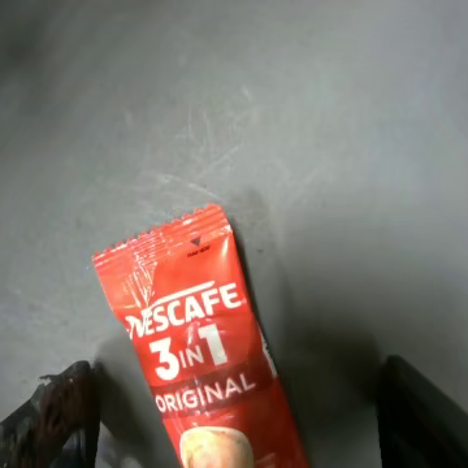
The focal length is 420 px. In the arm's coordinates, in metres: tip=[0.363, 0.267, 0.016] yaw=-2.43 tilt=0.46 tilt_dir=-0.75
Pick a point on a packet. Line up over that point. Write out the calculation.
Packet: pixel (172, 272)
Going straight down, the gripper lands at: (245, 384)
Offset right in the image ≈ -0.016 m
Offset up in the image ≈ 0.026 m
Image right, in the arm's axes = (cos(yaw), sin(yaw)) = (cos(-2.43), sin(-2.43)) = (-0.757, -0.653)
Image up, in the arm's axes = (-sin(yaw), cos(yaw)) = (0.653, -0.757)
Move = offset right * image right + offset up * image up = -0.016 * (-0.757, -0.653) + 0.026 * (0.653, -0.757) = (0.029, -0.009) m
Goal = tip + move = (0.363, 0.267) + (0.029, -0.009) = (0.392, 0.258) m
Distance to move = sqrt(0.029^2 + (-0.009)^2) = 0.030 m
Lined up to begin with (within 0.02 m)? 0.030 >= 0.02, so no
